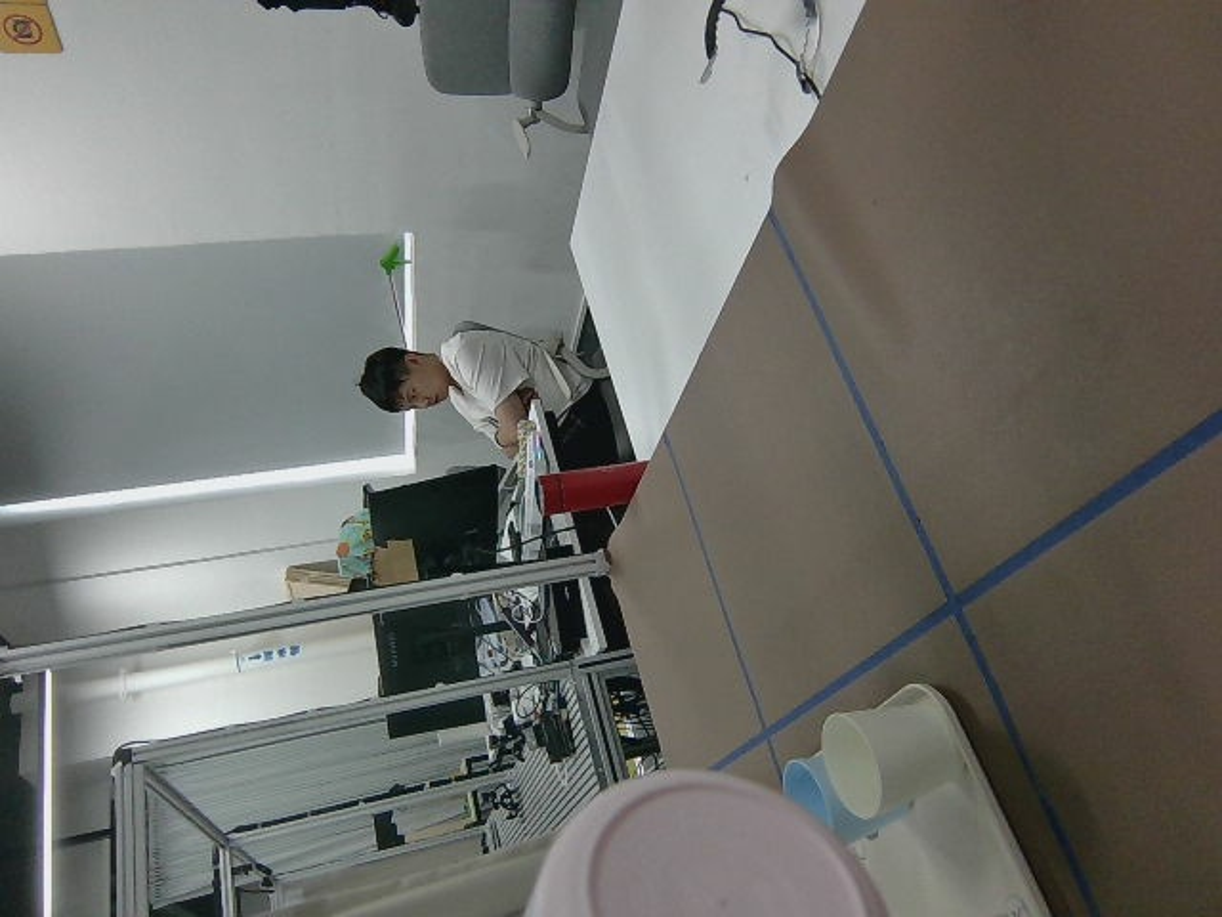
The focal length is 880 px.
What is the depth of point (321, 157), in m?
2.943
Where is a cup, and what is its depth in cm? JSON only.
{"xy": [888, 755], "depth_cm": 62.5}
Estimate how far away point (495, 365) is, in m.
2.639
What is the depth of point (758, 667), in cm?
98.1
